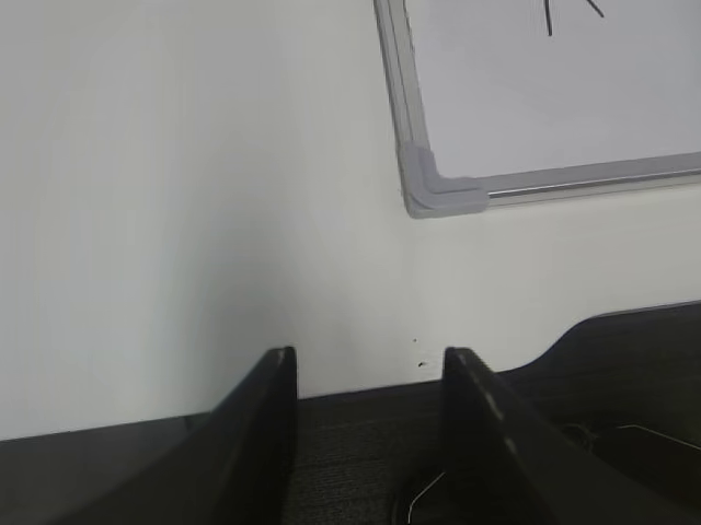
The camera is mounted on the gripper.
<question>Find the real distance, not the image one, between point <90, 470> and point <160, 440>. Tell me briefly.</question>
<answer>Around 40 mm.</answer>
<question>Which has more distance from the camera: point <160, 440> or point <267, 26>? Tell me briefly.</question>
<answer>Point <267, 26> is more distant.</answer>
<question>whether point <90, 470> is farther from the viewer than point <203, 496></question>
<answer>yes</answer>
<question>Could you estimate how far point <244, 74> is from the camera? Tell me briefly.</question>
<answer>That's 374 mm.</answer>
